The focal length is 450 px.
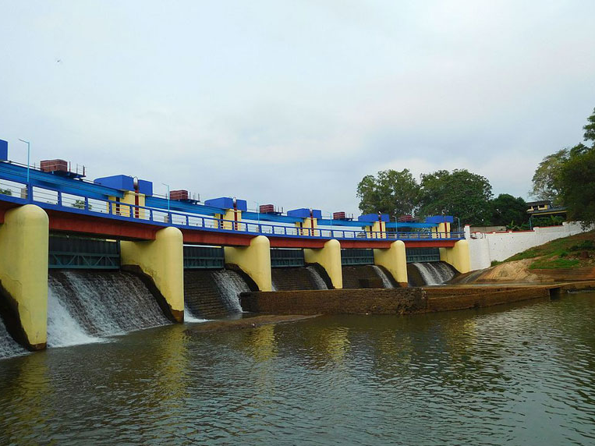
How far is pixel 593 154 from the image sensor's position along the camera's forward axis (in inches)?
1717

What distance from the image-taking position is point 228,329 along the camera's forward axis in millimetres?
19778

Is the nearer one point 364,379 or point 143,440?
point 143,440

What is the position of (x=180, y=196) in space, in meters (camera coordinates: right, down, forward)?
(-9.01, -2.06, 34.67)

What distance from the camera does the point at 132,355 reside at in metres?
14.5

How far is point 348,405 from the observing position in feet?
28.4

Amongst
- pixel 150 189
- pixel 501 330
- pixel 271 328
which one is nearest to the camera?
pixel 501 330

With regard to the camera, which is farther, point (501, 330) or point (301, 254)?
point (301, 254)

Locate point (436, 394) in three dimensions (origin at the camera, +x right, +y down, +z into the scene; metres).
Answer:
(2.80, 3.46, 9.12)

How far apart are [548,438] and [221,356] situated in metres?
9.31

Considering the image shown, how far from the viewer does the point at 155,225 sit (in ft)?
80.5

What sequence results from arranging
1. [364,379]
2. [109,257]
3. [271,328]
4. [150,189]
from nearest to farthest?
[364,379], [271,328], [109,257], [150,189]

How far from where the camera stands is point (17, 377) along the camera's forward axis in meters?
11.6

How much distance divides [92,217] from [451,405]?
18.1 meters

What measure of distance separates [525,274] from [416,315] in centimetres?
2800

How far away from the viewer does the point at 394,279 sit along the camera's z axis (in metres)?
46.5

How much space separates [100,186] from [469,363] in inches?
924

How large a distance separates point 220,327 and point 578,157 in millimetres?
41146

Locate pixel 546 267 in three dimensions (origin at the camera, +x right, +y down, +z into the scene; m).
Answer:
(24.67, 4.38, 44.73)

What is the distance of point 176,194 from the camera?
34734mm

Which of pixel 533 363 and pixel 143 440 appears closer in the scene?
pixel 143 440

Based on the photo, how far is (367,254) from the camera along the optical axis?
48269mm

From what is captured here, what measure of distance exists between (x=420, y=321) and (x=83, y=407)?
14953 mm
